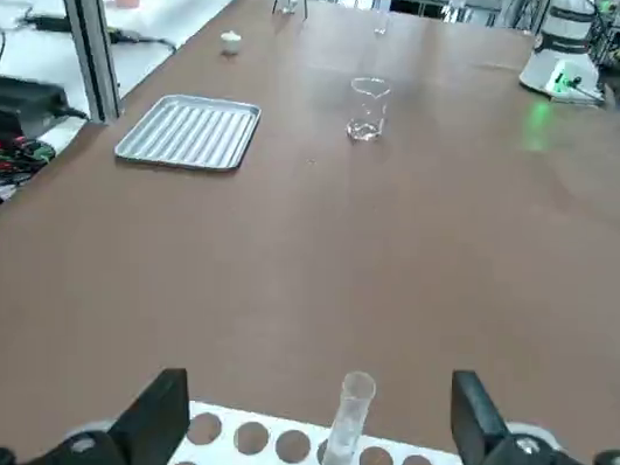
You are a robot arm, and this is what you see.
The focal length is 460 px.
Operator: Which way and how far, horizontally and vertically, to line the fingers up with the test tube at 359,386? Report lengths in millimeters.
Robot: 14 millimeters right, 50 millimeters down
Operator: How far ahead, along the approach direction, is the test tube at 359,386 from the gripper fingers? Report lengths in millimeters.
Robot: approximately 93 millimeters
